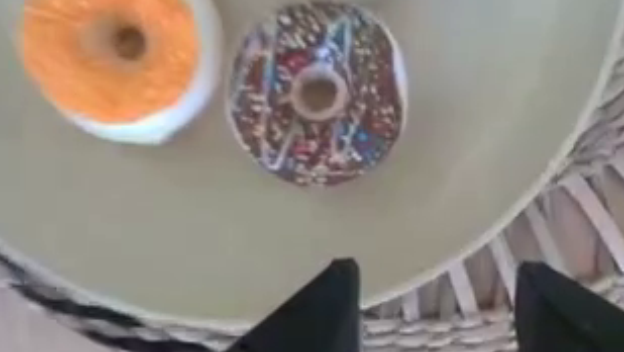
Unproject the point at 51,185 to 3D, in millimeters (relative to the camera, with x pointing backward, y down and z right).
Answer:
(-184, 3, -69)

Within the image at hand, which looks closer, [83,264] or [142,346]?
[83,264]

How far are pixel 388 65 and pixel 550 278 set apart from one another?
8.8 centimetres

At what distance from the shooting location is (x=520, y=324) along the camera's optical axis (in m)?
0.10

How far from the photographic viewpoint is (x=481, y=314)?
0.633ft

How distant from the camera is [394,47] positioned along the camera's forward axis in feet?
0.56

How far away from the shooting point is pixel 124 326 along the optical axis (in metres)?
0.19

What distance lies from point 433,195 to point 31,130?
0.365 feet

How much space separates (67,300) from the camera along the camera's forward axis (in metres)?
0.20

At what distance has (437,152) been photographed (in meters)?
0.18

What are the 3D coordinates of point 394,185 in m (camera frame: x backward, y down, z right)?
(-0.186, 0.003, 0.024)

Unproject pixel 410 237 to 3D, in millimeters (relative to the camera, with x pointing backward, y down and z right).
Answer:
(-176, 17, 27)

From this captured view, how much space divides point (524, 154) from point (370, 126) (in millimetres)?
42

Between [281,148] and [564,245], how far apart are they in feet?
0.30

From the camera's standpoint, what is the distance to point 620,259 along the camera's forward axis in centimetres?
19.0

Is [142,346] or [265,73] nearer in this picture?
[265,73]

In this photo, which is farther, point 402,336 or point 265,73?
point 402,336

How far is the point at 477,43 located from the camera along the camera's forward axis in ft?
0.60

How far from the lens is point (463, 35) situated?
0.18 m

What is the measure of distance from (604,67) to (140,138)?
12.2 centimetres

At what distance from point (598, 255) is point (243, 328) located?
0.11m
